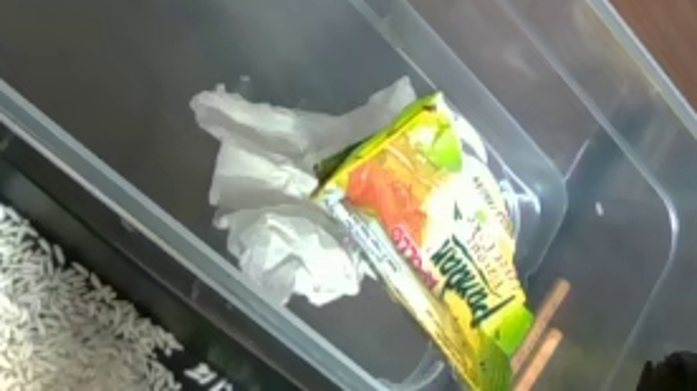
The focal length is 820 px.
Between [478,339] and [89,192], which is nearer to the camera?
[89,192]

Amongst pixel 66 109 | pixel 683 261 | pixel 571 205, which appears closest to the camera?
pixel 66 109

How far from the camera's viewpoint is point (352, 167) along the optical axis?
10.16 inches

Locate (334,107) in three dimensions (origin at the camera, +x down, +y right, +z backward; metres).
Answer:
(-0.034, -0.006, -0.313)

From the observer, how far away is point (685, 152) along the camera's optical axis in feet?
0.931

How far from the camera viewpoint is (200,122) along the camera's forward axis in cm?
27.3

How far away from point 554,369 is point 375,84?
0.127 m

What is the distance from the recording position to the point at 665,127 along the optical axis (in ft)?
0.908

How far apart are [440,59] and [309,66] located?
5.8 cm

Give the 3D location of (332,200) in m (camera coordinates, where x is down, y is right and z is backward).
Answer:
(0.001, -0.006, -0.263)

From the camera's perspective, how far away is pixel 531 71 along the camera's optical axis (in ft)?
1.077

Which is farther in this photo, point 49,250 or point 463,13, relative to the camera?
point 463,13

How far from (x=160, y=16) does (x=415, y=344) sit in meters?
0.164

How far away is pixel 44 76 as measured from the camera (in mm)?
254

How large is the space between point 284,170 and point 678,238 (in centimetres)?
14.9

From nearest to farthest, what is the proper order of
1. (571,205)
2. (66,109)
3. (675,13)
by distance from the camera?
1. (66,109)
2. (571,205)
3. (675,13)

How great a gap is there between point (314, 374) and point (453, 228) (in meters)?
0.076

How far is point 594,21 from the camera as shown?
0.816 feet

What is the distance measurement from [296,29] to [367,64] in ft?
0.110

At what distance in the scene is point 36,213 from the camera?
25.8 centimetres

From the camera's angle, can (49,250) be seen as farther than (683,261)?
No

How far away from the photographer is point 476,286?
0.319 meters

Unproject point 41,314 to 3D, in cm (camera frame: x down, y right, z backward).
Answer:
(3.9, -10.0, -26.3)
